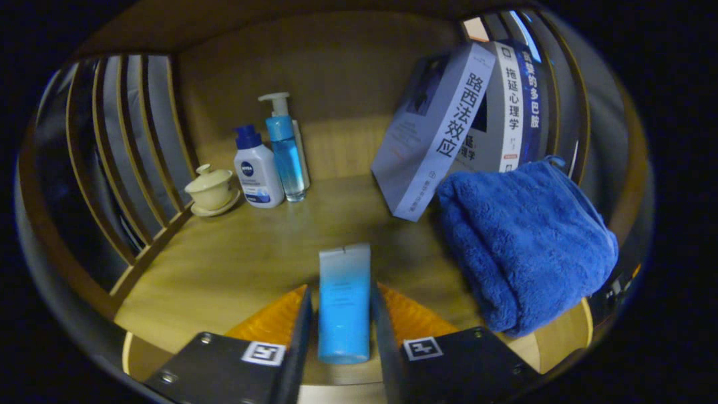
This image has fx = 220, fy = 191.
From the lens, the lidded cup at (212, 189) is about 10.4 in away.
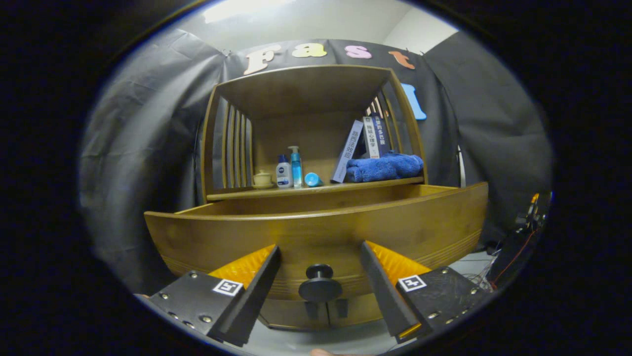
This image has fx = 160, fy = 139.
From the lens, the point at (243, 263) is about 4.0 in away.
